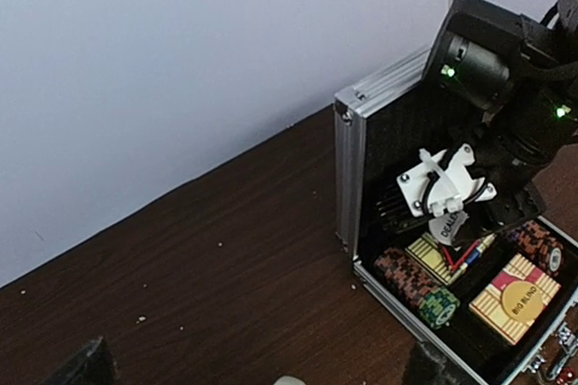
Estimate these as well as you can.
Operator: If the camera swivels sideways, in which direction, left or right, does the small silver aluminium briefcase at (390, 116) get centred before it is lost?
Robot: right
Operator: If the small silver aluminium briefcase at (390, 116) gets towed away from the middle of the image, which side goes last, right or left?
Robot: left
